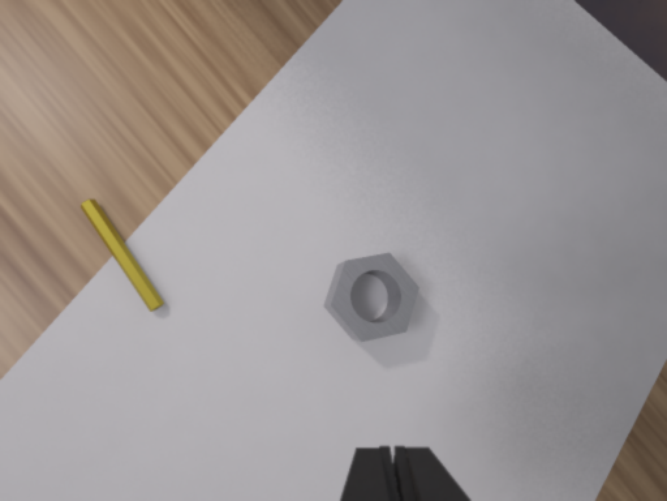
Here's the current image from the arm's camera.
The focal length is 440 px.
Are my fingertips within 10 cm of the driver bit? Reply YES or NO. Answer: NO.
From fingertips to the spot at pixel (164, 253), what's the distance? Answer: 15.6 cm.
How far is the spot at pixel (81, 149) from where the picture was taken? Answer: 20.9 cm.
